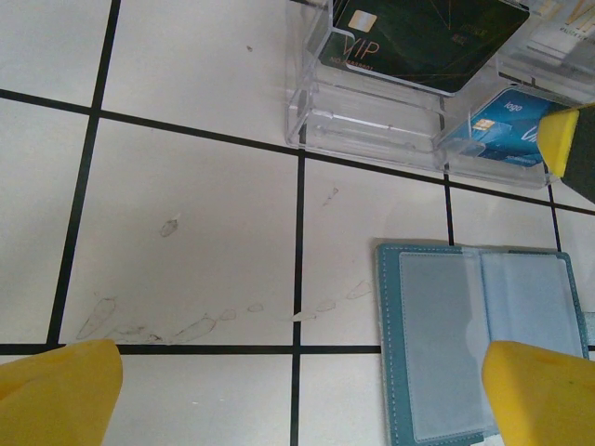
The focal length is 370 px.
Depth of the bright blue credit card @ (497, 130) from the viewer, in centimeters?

Close to 21.6 cm.

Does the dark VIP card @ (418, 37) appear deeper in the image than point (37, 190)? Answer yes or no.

yes

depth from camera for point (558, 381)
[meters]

Its depth is about 0.071 m.

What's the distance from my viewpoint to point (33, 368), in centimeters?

I'd say 7.5 cm.

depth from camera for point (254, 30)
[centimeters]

That's 20.2 cm.

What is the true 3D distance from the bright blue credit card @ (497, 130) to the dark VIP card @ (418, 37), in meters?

Just about 0.082 m.

